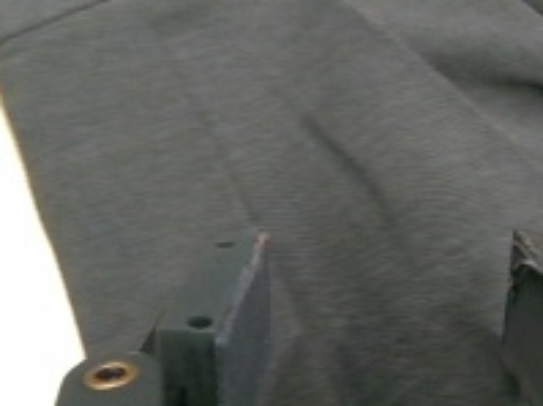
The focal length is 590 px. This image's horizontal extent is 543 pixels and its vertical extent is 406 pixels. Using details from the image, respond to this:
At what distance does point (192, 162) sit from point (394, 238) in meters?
0.07

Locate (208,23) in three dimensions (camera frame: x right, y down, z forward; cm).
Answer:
(-2.3, -6.7, 23.1)

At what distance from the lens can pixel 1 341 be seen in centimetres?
15.6

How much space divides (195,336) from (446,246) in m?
0.12

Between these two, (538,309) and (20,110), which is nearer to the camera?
(538,309)

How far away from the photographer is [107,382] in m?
0.07

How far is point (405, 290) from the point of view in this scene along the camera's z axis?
0.17 m

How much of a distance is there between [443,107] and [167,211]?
10.1 cm

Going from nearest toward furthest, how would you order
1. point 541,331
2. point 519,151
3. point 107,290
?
1. point 541,331
2. point 107,290
3. point 519,151

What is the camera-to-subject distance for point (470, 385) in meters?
0.14

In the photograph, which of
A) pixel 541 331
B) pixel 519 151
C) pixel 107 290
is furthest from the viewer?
pixel 519 151

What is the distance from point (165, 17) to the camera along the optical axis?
22.9cm

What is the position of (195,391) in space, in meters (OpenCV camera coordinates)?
(-0.010, 0.024, 0.075)

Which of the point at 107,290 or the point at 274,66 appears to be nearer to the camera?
the point at 107,290

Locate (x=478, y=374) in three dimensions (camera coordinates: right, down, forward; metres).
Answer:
(0.052, 0.043, 0.142)

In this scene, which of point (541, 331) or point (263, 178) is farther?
point (263, 178)

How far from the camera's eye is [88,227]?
17.1 cm

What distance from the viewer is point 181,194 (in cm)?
18.0

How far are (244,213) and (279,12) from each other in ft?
0.32

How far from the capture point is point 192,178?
0.18 m

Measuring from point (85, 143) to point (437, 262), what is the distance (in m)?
0.11

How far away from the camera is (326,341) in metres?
0.17

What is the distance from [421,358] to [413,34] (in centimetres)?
13.5
